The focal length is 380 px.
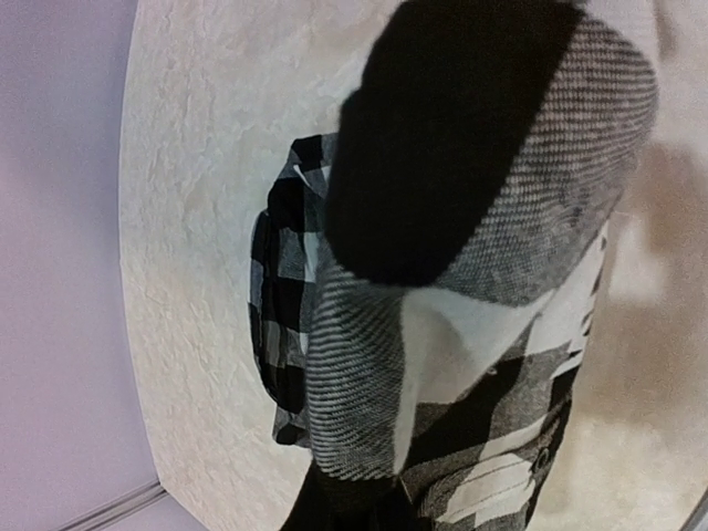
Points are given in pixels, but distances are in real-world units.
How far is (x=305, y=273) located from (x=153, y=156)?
0.287m

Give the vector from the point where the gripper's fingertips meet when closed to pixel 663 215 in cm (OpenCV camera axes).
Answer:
(16.7, -7.7, 6.1)

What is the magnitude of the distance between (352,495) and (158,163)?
1.434ft

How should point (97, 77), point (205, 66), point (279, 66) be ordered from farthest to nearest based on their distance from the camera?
1. point (97, 77)
2. point (205, 66)
3. point (279, 66)

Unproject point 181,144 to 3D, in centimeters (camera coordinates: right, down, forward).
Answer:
(-18.4, -12.5, 36.8)

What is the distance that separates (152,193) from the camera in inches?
16.35

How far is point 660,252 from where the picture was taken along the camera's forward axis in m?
0.157

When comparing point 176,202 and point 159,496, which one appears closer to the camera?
point 176,202

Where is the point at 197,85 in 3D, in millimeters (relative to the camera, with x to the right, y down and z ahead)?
(-160, -182, 342)

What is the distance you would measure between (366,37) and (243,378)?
328mm

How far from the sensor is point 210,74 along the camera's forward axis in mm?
329

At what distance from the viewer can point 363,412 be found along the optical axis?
6.1 cm

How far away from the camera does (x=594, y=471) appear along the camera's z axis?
0.186m

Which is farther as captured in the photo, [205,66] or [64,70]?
[64,70]

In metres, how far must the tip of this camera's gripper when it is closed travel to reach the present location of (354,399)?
0.043

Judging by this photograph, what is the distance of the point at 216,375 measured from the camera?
38.8 centimetres

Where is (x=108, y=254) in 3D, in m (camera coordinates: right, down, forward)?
(-0.375, -0.008, 0.501)

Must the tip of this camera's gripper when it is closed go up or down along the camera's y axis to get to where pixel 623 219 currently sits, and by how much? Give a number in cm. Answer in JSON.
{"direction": "up", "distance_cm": 7.4}

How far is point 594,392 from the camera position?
0.185m

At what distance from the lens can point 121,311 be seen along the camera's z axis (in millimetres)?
531

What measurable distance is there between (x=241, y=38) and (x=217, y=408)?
399 millimetres

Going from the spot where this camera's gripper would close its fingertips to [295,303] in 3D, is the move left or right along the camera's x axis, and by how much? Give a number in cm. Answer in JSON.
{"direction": "left", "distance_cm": 4.1}

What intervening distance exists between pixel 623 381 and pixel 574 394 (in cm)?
3.2

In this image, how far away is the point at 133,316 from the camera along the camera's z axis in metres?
0.498

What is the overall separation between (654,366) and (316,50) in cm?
31.4

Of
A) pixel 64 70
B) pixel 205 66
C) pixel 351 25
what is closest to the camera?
pixel 351 25

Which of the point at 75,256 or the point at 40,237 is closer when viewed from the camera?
the point at 40,237
